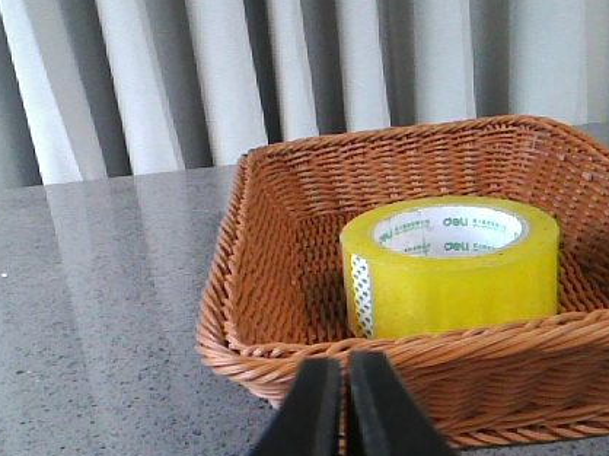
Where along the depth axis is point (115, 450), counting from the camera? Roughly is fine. 31 centimetres
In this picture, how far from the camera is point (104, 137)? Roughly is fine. 73 centimetres
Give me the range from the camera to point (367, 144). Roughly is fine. 53 centimetres
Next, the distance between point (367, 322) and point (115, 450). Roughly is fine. 12 centimetres
